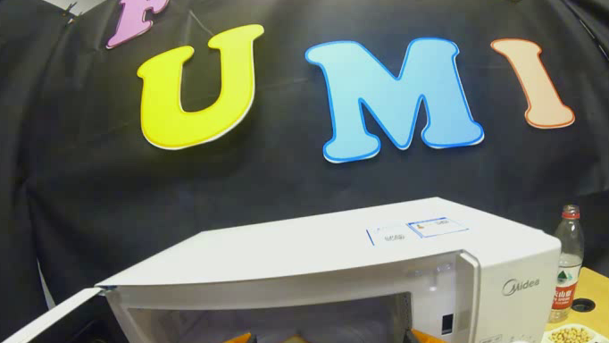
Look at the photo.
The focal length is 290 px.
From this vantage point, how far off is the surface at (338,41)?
22.2 inches from the camera.

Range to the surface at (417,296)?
The camera is 6.9 inches from the surface at (417,296).

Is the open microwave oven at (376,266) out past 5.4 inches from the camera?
Yes.

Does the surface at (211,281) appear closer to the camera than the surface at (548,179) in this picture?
Yes.

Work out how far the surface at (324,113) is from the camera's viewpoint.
21.4 inches or so.

